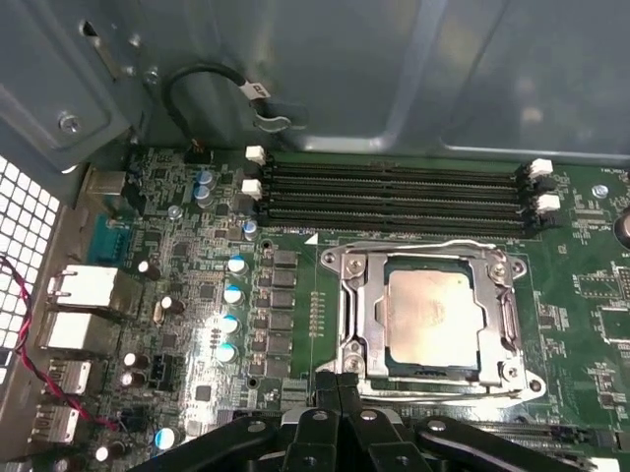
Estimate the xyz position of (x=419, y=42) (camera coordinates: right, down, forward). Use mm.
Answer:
(42, -78, 153)

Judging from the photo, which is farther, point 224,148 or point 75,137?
point 224,148

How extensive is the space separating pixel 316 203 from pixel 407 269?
5.7 cm

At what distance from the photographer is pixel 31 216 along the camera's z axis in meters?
0.149

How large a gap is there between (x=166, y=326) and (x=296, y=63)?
0.436ft

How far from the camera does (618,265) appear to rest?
19.5cm

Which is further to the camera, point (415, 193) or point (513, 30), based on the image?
point (415, 193)

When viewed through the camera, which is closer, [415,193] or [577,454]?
[577,454]

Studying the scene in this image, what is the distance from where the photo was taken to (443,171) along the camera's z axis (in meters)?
0.212

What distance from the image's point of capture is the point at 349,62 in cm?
16.5

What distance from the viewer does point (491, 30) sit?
0.145 metres

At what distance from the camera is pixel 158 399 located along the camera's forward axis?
171 millimetres

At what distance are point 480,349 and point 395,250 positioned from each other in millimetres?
59

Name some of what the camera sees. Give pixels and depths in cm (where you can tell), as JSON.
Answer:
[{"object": "thin wire lever", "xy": [433, 246]}, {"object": "cpu cover", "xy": [359, 316], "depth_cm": 17.9}]

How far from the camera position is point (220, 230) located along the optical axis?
0.200m

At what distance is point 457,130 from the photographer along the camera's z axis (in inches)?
7.84

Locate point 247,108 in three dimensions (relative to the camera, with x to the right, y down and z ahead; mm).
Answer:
(-32, -65, 192)

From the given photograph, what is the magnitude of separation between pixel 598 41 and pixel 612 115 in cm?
5.2
